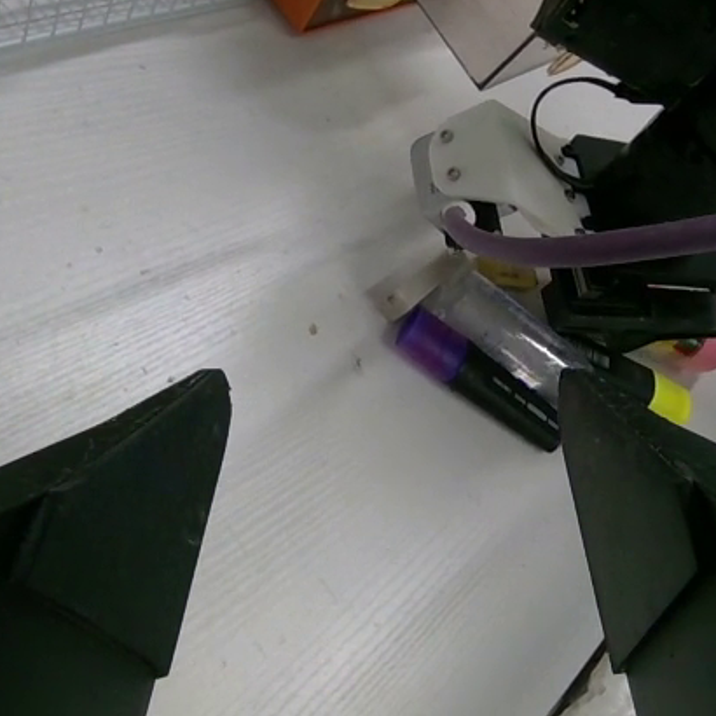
(1) Where in the image can you see the yellow-tipped marker?
Solution: x=669, y=399
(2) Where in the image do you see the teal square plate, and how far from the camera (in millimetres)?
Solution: Not in this picture
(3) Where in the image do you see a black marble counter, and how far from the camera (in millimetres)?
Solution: No black marble counter in this image
